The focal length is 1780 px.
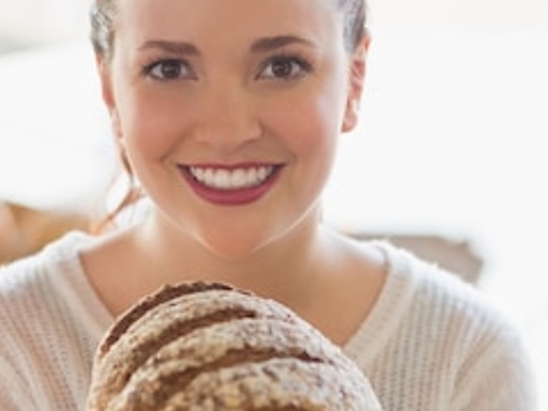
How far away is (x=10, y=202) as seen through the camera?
3.42 m

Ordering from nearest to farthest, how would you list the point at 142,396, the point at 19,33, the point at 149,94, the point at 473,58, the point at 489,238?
the point at 142,396 < the point at 149,94 < the point at 19,33 < the point at 489,238 < the point at 473,58

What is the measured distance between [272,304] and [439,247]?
1.70 meters

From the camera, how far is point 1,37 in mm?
4046

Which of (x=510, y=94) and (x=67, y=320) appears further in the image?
(x=510, y=94)

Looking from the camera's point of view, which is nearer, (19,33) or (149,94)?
(149,94)

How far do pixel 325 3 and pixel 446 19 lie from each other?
24.8 ft

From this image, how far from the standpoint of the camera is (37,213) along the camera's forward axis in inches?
131

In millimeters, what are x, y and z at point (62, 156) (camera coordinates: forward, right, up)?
(5806, -692, 162)

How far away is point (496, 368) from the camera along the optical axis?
118 cm

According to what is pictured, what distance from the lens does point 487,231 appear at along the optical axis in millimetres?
5460

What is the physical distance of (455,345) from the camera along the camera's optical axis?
3.89 feet

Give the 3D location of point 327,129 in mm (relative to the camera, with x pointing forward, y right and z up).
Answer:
(992, 30, 42)

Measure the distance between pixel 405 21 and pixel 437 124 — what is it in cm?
161

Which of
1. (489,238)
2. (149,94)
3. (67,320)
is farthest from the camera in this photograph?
(489,238)

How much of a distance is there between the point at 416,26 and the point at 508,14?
487mm

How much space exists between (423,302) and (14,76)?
5.88m

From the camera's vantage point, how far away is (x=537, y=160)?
638cm

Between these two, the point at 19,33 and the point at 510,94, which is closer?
the point at 19,33

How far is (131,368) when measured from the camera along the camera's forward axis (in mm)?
850

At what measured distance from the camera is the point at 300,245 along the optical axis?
1.14m

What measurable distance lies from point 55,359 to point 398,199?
468 cm

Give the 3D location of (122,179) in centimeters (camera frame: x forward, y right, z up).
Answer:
(142, -12, 2)
